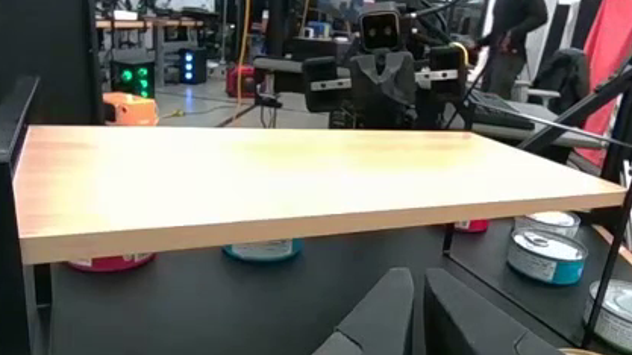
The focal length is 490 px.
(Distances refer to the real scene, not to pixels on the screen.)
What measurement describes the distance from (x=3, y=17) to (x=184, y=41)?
333.4 centimetres

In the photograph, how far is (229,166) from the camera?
282 millimetres

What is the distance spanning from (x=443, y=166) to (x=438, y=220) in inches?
3.05

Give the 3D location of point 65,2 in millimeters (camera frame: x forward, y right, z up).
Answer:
(1780, -829, 582)

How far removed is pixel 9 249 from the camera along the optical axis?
0.181 meters

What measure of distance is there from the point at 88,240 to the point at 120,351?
0.198 m

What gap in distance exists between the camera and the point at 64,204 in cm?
21.6

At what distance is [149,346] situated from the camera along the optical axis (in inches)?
14.63

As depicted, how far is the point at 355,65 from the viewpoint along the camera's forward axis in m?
0.533

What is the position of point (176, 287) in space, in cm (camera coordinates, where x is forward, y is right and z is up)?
(45.5, -12.5, -10.0)

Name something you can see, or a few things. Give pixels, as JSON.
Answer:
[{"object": "person", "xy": [516, 11]}]

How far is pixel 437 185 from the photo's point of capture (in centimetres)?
28.2

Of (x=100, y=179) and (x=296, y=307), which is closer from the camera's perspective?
(x=100, y=179)

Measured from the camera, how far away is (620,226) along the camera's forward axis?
315 mm

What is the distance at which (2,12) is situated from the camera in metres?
1.613

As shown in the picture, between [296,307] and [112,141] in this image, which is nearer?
[112,141]

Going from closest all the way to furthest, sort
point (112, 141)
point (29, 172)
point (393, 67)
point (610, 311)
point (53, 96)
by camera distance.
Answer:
1. point (29, 172)
2. point (112, 141)
3. point (610, 311)
4. point (393, 67)
5. point (53, 96)

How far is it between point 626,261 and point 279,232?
561mm
